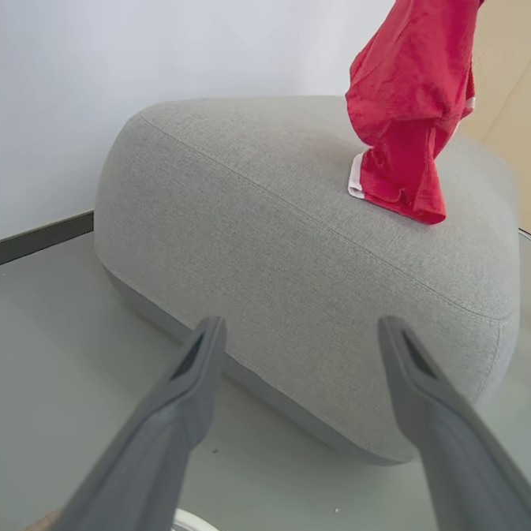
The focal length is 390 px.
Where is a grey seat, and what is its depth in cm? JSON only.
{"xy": [295, 222], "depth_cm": 40.0}
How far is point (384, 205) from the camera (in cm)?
41.5
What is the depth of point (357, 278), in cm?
38.7
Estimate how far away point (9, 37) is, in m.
0.45
